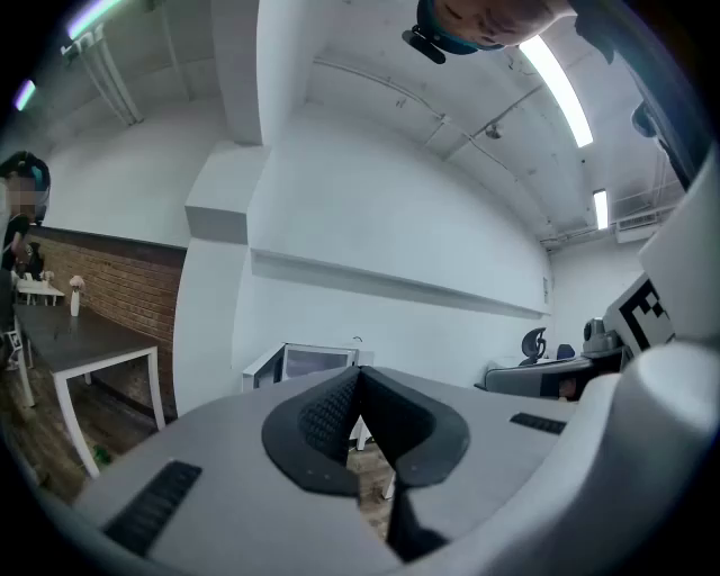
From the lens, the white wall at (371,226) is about 1.2 metres away.
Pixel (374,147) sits 1.3 metres from the camera.
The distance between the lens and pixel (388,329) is 1.3 metres.
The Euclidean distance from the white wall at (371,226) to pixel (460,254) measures 1.0 metres.
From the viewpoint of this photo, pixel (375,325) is 1.3 metres away.
